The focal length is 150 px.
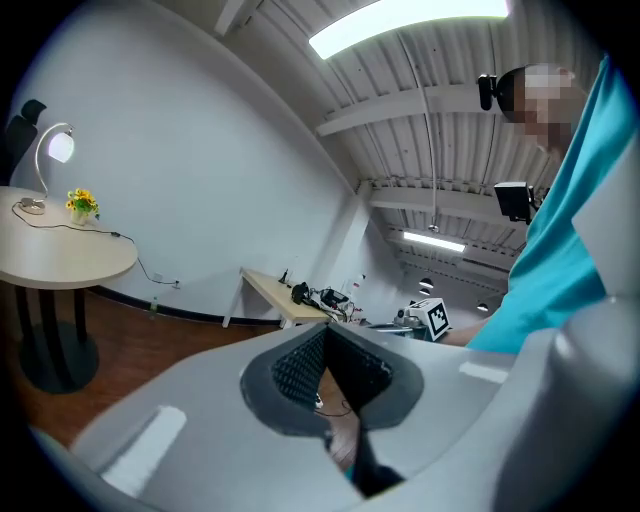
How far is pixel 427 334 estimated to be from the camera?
0.796 ft

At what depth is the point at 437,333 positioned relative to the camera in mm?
241

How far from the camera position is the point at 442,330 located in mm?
247
